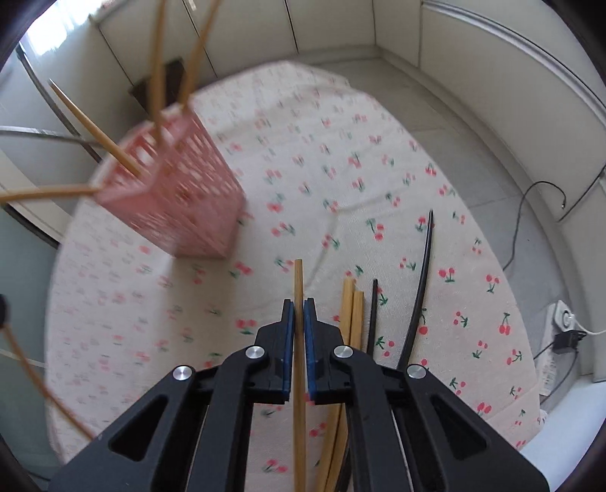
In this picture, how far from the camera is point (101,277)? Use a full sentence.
The range from the camera to point (101,277) is 21.4 centimeters.
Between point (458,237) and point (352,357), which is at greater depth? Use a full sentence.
Of point (458,237) and point (352,357), the camera is farther from point (458,237).
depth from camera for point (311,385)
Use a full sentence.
Along the camera's viewing axis, point (311,385) is 6.6 centimeters out.
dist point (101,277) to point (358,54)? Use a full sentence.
The estimated distance from point (358,54) to point (101,277) is 133.9 centimeters.
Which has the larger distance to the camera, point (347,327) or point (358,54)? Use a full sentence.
Ranking point (347,327) and point (358,54) by depth, the farther comes out as point (358,54).
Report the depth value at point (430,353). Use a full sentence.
The depth of point (430,353) is 12.7 centimeters.
